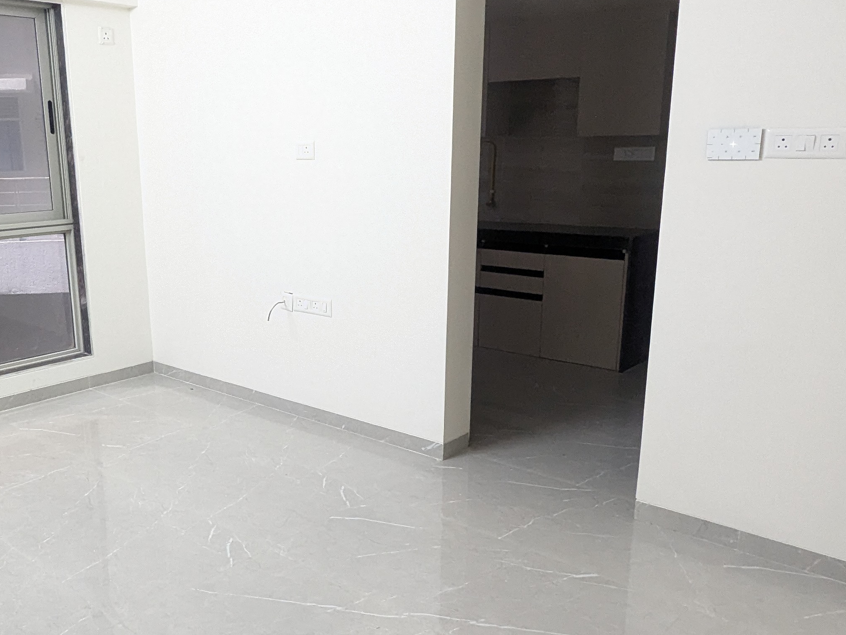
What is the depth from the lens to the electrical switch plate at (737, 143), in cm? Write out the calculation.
Opposite edges: (706, 144), (761, 143)
Physical size across the view ≈ 17.4 cm
Apparent size = √((761 − 706)² + (144 − 143)²) = 55 px
Focal length ≈ 780 px
Depth = focal length × physical size ÷ apparent size = 780 × 17.4 ÷ 55 = 246.8 cm
